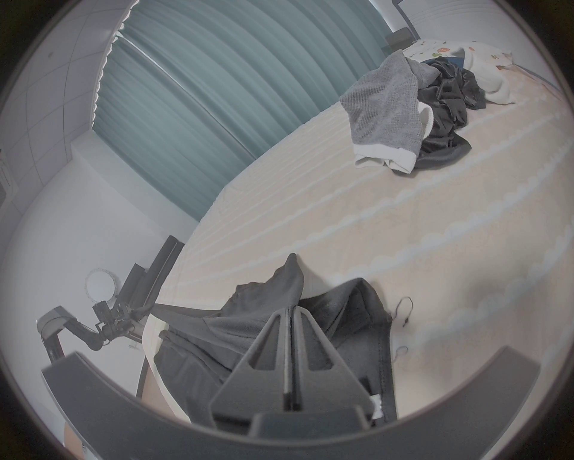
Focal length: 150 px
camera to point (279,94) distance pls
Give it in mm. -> 966
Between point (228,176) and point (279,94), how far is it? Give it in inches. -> 40
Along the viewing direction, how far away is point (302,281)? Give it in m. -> 0.19
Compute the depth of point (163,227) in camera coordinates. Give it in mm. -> 1931
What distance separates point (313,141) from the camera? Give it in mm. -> 537
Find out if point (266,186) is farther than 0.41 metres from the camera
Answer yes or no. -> Yes.
